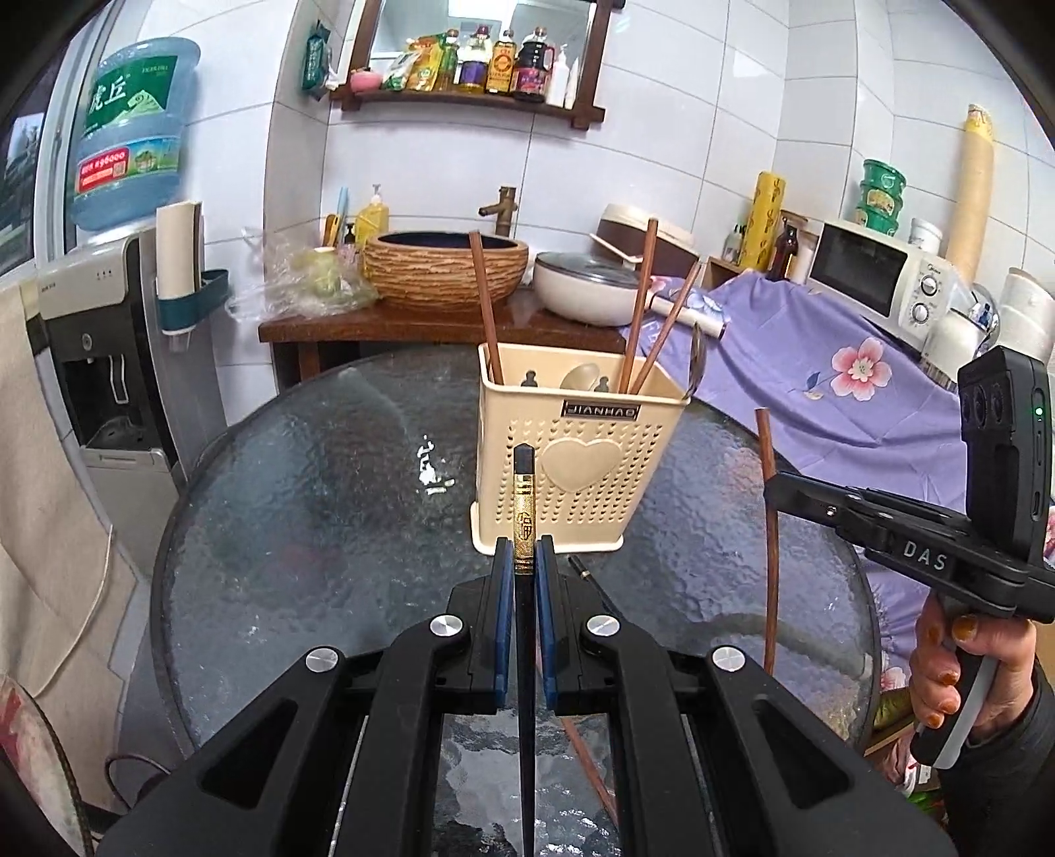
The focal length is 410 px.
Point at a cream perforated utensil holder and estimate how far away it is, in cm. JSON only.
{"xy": [581, 455], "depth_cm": 27.6}
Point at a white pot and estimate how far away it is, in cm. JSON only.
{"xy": [587, 291], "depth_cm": 80.1}
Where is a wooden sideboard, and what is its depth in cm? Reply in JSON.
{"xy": [396, 324], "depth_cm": 74.7}
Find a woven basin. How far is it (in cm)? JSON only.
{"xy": [446, 267], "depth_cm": 73.3}
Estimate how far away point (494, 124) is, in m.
0.890
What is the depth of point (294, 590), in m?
0.261
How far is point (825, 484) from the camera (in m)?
0.155
